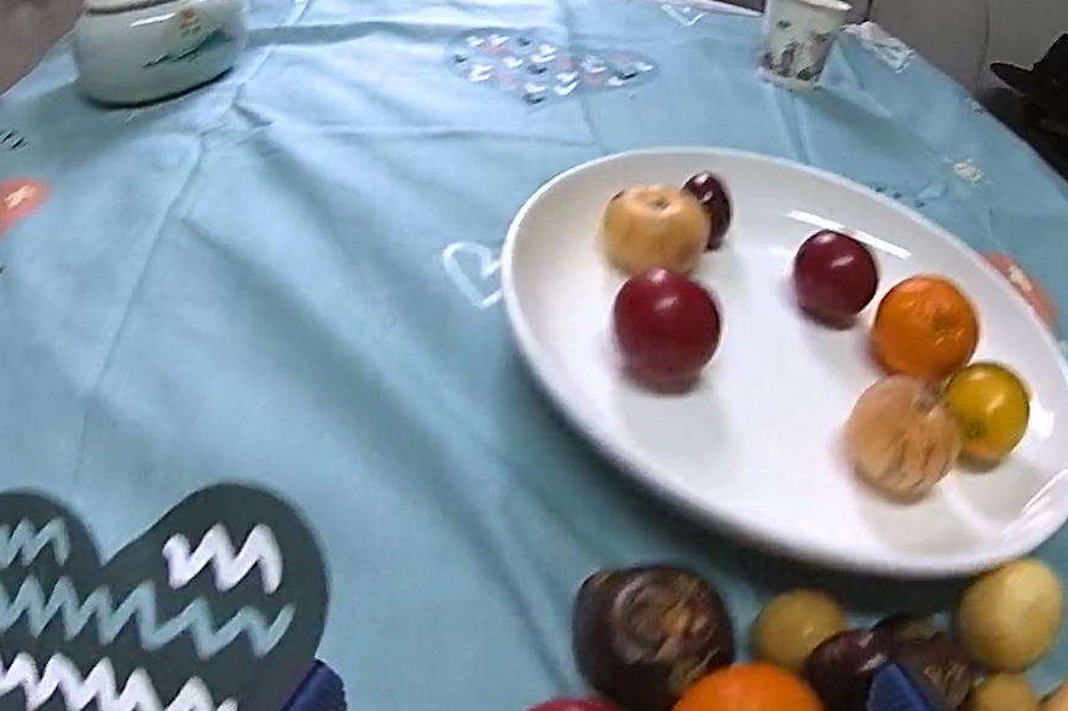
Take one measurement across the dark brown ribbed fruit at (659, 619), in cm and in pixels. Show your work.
Physical size ≈ 4.4 cm
Opposite edges: (587, 682), (706, 579)
Apparent size = √((706 - 587)² + (682 - 579)²) = 157 px
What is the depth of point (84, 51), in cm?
35.9
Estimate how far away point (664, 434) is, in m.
0.26
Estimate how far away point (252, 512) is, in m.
0.22
